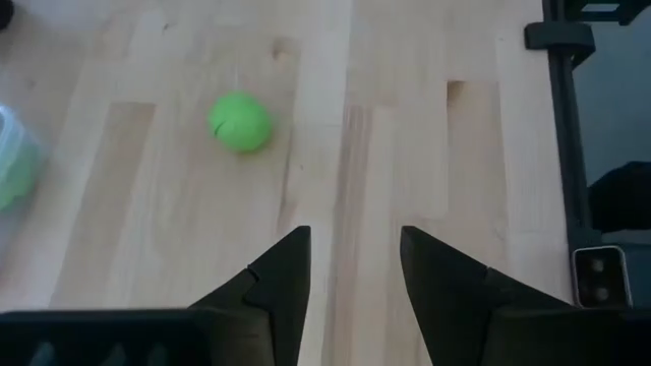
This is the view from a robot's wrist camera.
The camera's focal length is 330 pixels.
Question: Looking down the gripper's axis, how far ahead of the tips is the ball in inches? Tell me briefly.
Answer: About 6.9 inches along the axis.

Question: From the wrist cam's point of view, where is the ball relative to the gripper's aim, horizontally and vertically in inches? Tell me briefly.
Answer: The offset is 3.3 inches left and 0.7 inches up.

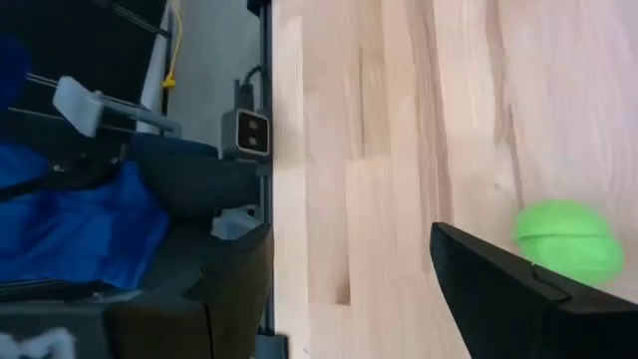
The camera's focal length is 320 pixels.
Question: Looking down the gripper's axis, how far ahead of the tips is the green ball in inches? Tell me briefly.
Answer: About 2.3 inches along the axis.

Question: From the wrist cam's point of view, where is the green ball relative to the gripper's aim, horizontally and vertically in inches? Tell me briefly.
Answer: The offset is 4.9 inches right and 1.5 inches down.

